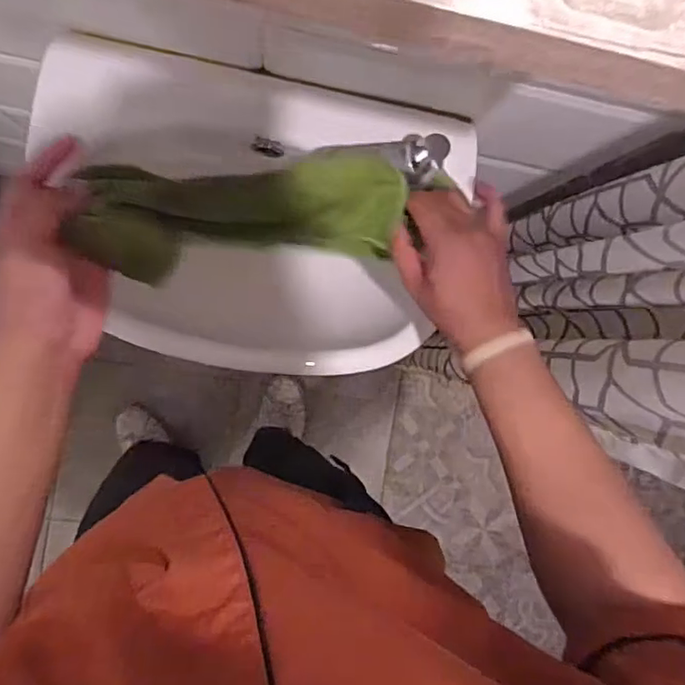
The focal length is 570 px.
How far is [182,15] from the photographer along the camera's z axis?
520 mm

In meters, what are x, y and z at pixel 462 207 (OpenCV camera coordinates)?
(0.100, -0.113, 0.471)

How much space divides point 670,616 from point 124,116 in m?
0.596

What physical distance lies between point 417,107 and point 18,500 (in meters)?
0.501

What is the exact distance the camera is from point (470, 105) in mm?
580

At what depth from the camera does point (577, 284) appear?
0.612 metres

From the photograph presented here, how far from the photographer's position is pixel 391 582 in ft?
1.216

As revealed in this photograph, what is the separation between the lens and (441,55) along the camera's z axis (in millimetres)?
556

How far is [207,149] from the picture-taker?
1.912ft

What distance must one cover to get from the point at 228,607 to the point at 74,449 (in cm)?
117.5

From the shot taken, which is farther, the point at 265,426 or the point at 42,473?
the point at 265,426

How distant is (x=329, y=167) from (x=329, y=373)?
0.221 meters

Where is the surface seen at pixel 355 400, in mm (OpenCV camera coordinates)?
(33, 149, 1460)

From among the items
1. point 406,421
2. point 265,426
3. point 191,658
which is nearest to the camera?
point 191,658

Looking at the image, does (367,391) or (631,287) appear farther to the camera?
(367,391)

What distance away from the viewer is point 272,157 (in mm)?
604

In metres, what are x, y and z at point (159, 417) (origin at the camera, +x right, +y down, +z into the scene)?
(-0.457, 0.189, 1.417)

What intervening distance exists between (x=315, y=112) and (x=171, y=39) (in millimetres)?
151

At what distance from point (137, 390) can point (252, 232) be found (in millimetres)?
1024

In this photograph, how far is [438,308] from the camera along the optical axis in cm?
46.2

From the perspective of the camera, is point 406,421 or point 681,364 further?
point 406,421

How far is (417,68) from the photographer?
0.565m

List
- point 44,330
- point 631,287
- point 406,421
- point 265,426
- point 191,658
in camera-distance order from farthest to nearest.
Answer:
point 406,421 → point 265,426 → point 631,287 → point 44,330 → point 191,658
